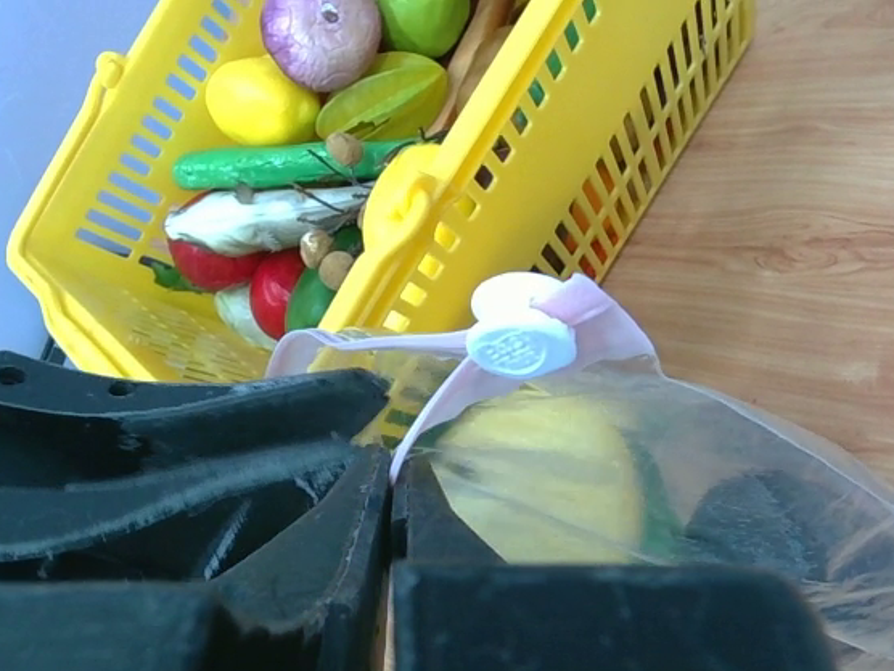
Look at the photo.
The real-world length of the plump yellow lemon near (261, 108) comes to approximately eight centimetres.
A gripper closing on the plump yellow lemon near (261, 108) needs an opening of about six centimetres.
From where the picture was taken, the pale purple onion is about forty-two centimetres away.
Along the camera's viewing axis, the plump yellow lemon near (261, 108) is forty-seven centimetres out.
